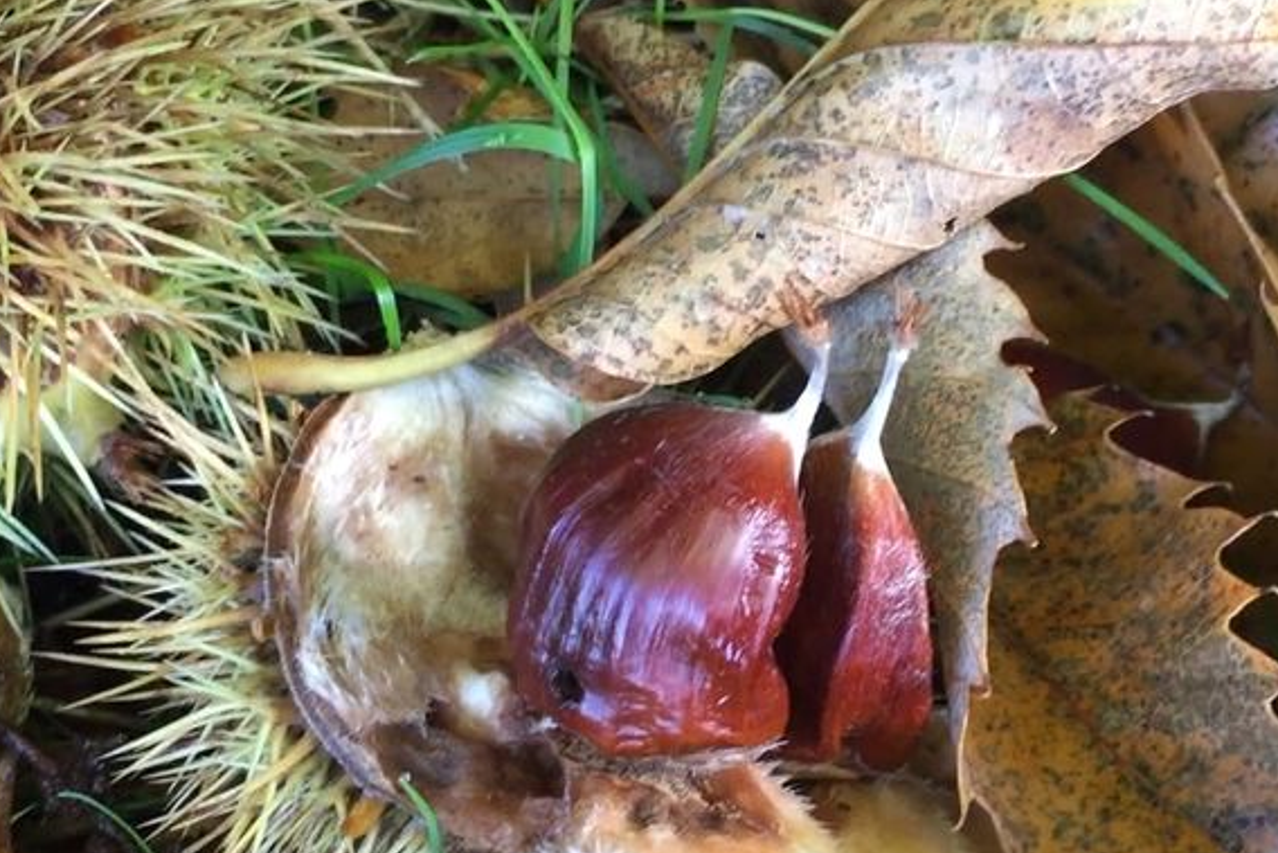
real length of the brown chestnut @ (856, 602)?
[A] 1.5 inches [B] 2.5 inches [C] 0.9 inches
A

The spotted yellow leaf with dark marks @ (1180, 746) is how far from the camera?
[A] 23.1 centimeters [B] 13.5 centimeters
A

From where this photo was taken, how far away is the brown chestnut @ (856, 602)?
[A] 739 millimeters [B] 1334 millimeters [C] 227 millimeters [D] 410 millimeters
C

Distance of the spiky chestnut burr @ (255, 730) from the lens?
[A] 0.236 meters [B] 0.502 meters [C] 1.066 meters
A

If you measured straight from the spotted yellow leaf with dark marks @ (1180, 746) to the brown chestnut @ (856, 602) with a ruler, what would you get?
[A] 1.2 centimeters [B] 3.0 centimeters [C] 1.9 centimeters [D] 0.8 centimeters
B

